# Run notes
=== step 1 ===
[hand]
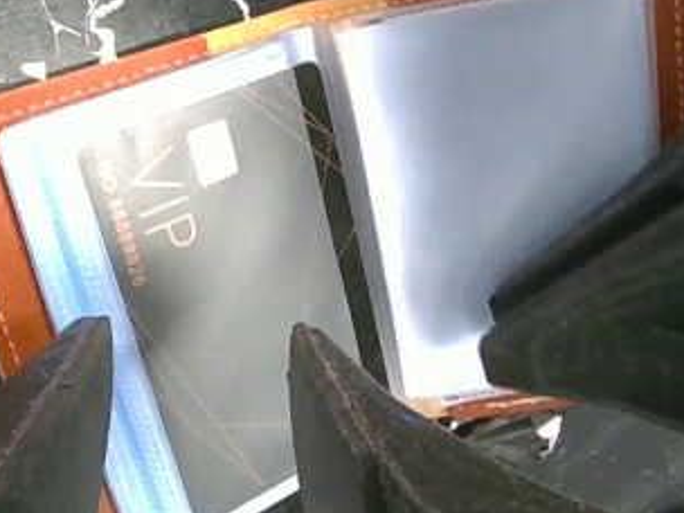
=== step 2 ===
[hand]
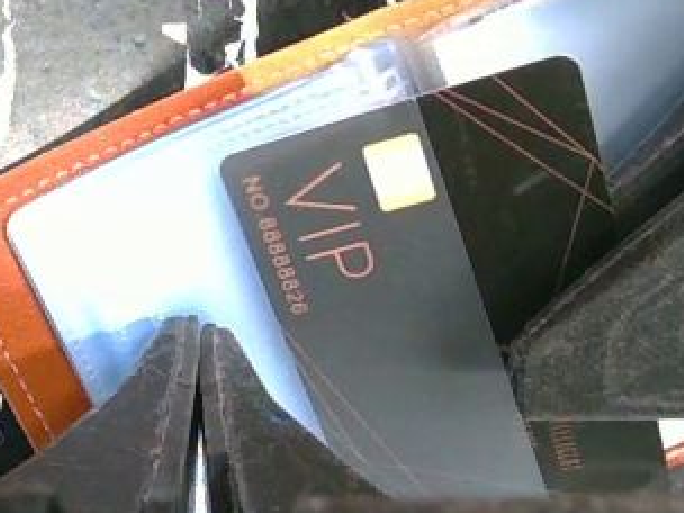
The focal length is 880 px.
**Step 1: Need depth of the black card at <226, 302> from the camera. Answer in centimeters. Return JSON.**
{"value_cm": 17.4}

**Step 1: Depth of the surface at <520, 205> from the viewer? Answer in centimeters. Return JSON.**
{"value_cm": 18.7}

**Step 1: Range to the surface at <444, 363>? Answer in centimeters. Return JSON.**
{"value_cm": 21.0}

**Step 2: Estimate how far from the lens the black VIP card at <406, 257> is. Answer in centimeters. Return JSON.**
{"value_cm": 14.3}

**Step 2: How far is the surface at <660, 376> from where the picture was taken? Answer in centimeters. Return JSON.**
{"value_cm": 13.0}

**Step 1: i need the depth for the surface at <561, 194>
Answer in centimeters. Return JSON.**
{"value_cm": 18.4}

